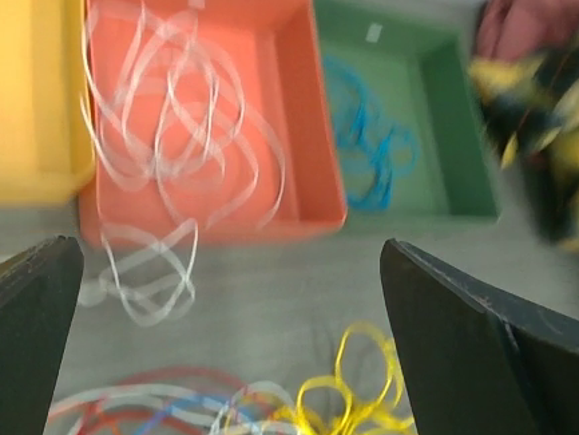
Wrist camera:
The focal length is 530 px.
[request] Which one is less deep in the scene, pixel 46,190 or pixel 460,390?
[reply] pixel 460,390
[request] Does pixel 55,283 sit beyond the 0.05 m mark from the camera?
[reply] yes
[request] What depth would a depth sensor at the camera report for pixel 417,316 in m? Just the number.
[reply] 0.13
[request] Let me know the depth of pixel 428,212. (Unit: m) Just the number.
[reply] 0.53
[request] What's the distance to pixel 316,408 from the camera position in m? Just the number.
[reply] 0.41
